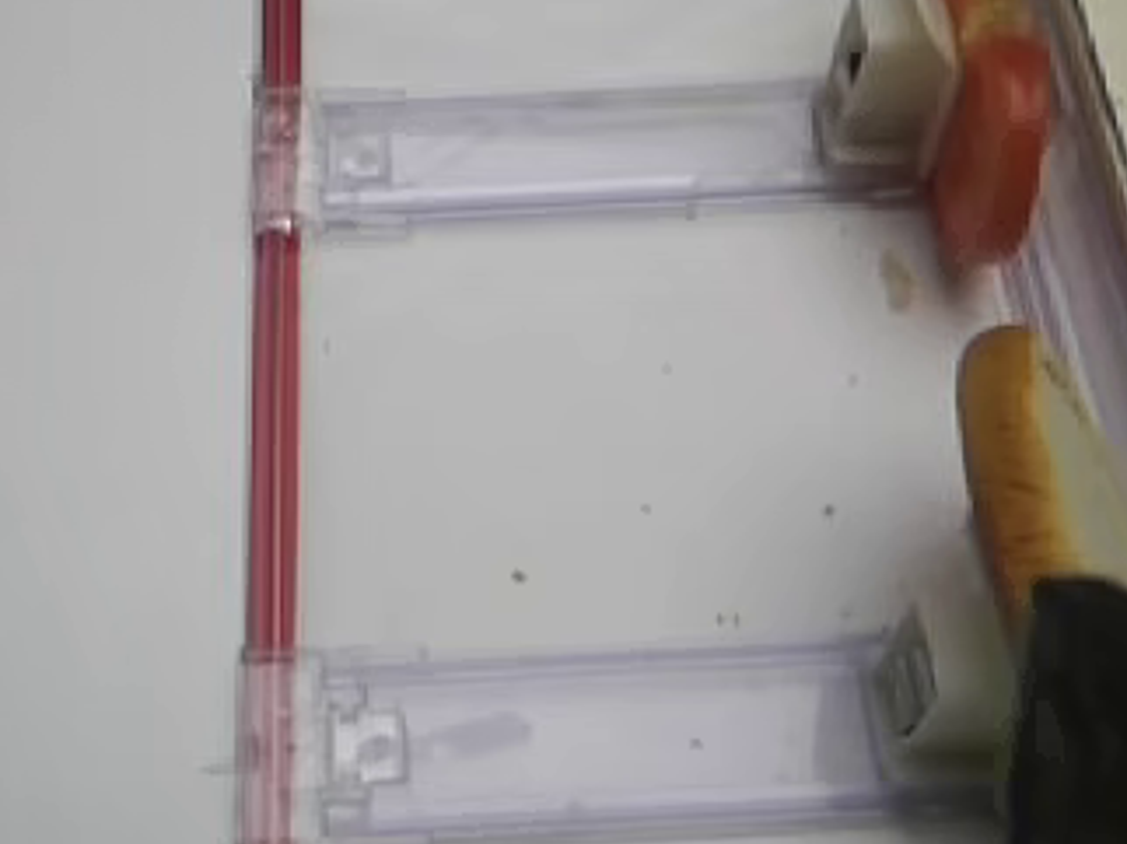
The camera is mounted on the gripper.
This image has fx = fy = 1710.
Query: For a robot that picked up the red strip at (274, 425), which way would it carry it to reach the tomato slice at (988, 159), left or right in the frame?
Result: Right
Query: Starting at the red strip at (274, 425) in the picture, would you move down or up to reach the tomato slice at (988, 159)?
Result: Up
